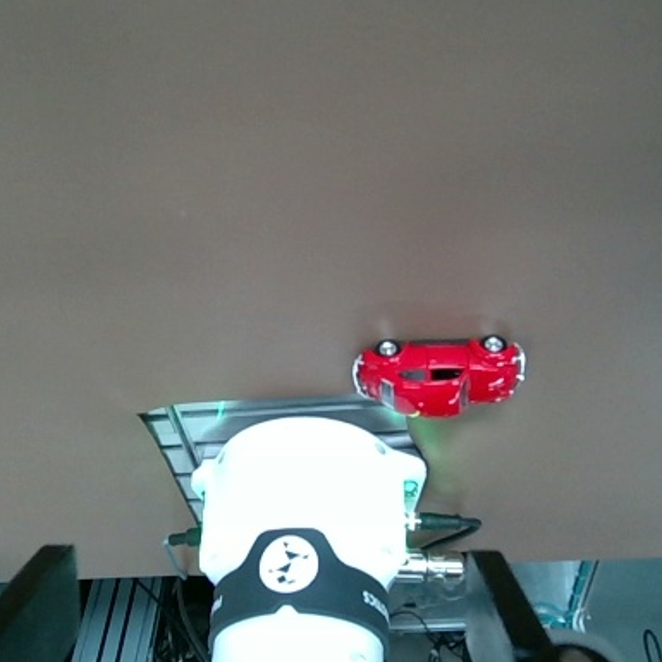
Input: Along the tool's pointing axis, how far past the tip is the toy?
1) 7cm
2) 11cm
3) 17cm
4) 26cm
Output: 4)
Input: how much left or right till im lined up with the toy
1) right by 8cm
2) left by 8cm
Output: 1)
